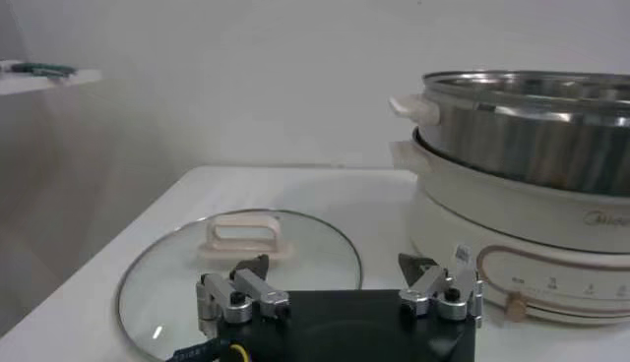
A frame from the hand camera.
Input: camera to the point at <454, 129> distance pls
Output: 31.7 centimeters
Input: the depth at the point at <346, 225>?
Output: 50.0 centimeters
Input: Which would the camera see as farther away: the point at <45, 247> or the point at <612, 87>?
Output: the point at <45, 247>
